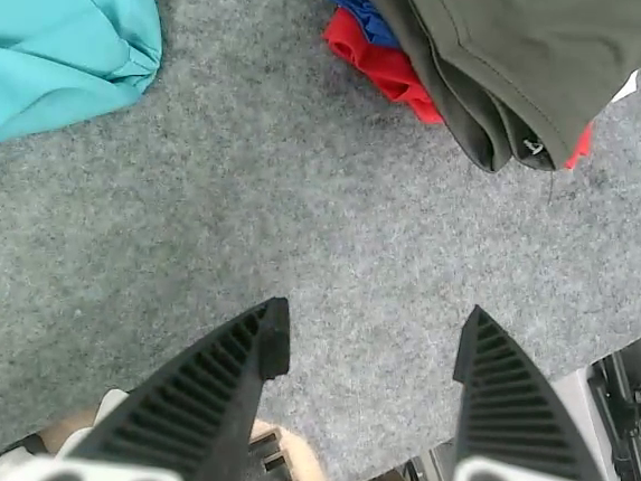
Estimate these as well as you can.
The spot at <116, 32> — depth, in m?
0.220 meters

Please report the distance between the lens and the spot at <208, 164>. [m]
0.234 meters

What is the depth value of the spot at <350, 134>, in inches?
9.8 inches

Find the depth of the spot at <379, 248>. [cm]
25.7 centimeters

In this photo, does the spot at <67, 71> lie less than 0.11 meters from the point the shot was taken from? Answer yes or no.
no

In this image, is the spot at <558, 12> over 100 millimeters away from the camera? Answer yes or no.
yes

